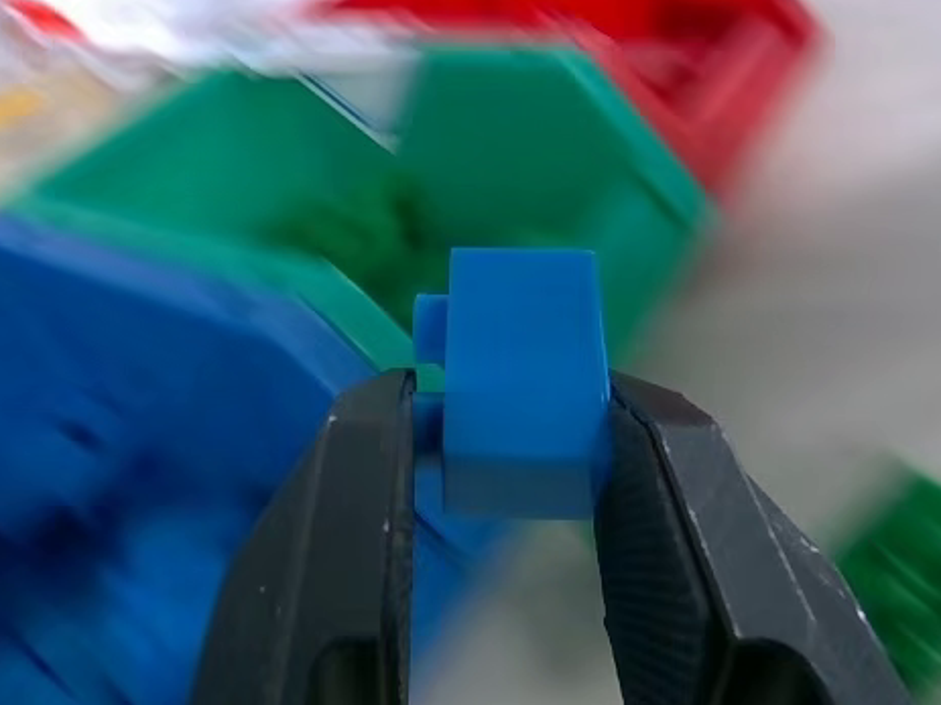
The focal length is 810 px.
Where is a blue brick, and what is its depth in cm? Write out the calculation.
Location: (525, 372)
Edges: (513, 248), (513, 519)
Size in pixels = 519 - 248 = 271 px
Actual size ≈ 3.3 cm
Distance from the camera = focal length * actual size / size in pixels = 810 * 3.3 / 271 = 9.9 cm
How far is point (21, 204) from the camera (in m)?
0.241
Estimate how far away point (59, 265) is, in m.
0.205
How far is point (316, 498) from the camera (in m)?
0.068
